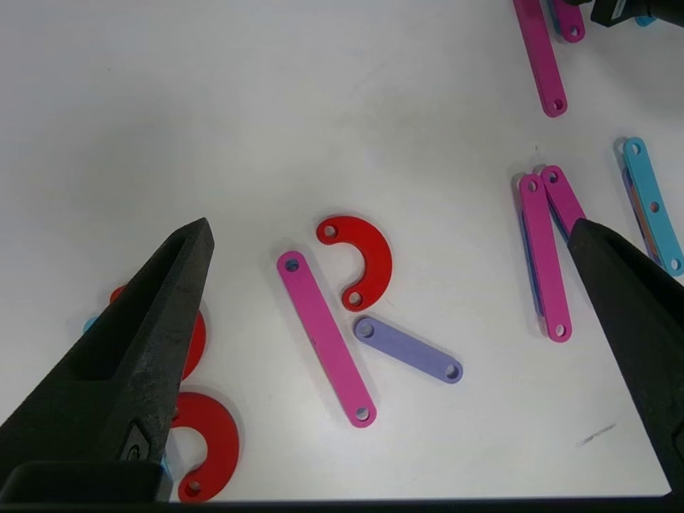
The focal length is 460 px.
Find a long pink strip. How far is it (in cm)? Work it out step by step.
Location: (542, 246)
Edges: (528, 174), (560, 341)
Span in the image = √((560 - 528)² + (341 - 174)²) = 170 px
Physical span ≈ 13.0 cm
Distance from the camera = focal length × physical span / span in the image = 460 × 13.0 / 170 = 35.2 cm
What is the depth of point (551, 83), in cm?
36.4
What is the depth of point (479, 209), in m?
0.352
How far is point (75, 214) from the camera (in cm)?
29.4
